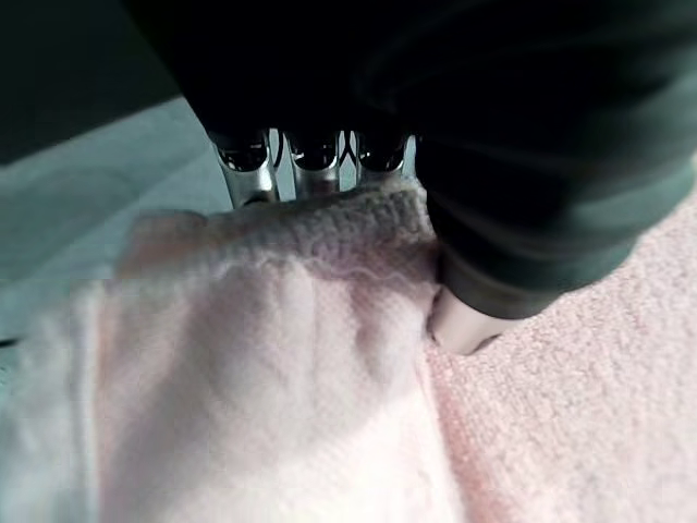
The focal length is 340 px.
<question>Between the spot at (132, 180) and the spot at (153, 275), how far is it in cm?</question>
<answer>30.5</answer>
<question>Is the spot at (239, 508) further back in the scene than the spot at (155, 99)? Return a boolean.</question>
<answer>false</answer>
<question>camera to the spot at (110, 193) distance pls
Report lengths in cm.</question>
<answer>37.1</answer>
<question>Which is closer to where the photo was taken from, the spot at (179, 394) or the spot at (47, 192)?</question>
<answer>spot at (179, 394)</answer>
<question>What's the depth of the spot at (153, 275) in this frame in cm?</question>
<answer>13.2</answer>
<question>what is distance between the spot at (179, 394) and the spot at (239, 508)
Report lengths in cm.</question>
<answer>5.0</answer>
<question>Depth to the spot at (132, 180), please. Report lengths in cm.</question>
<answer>36.8</answer>
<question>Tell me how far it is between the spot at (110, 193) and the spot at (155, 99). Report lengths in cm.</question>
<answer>11.5</answer>
